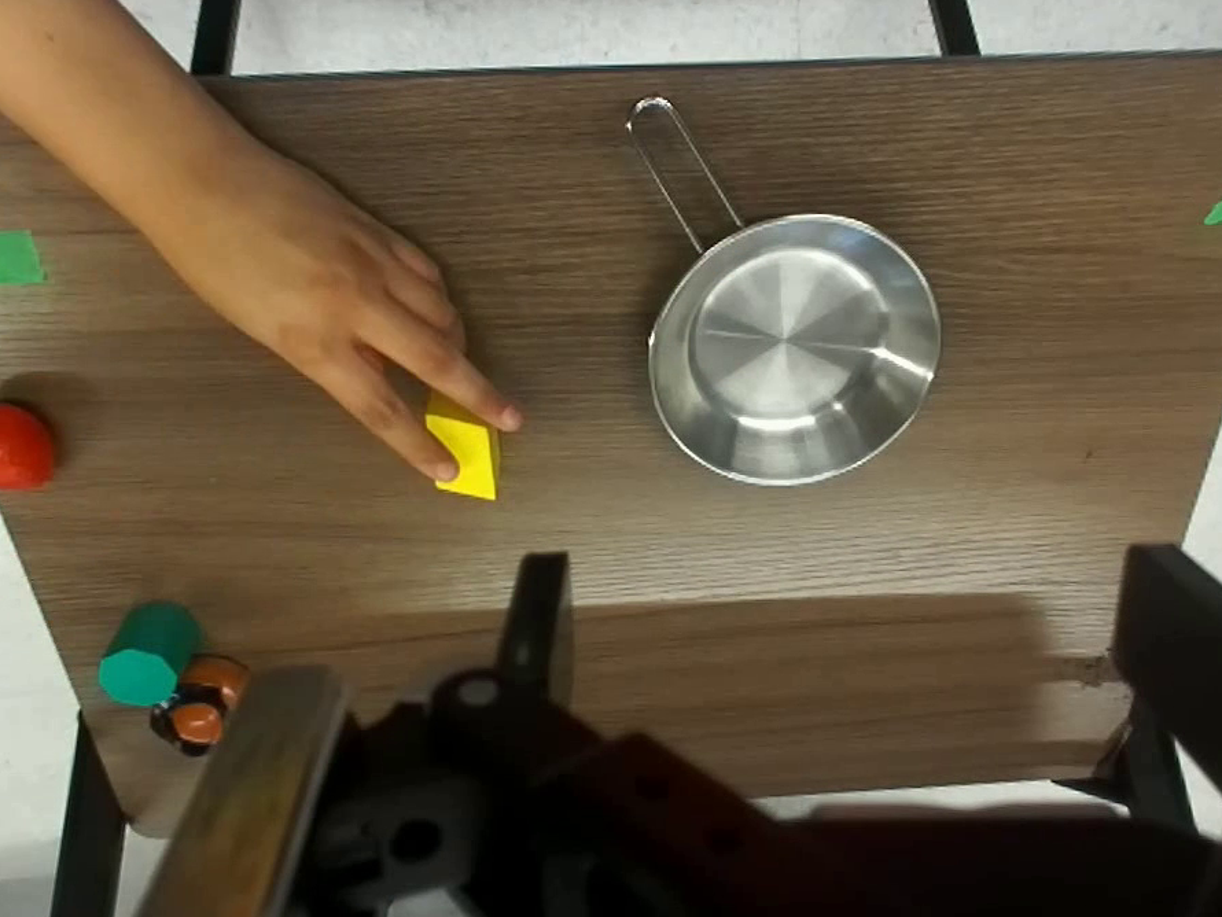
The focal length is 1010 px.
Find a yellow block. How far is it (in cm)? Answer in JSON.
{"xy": [473, 457], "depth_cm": 45.9}
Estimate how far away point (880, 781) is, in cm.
62.5
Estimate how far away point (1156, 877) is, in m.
0.088
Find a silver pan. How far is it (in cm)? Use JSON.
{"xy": [790, 345], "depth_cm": 47.8}
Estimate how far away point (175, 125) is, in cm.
36.1
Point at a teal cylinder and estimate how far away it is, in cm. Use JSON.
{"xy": [151, 652], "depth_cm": 50.2}
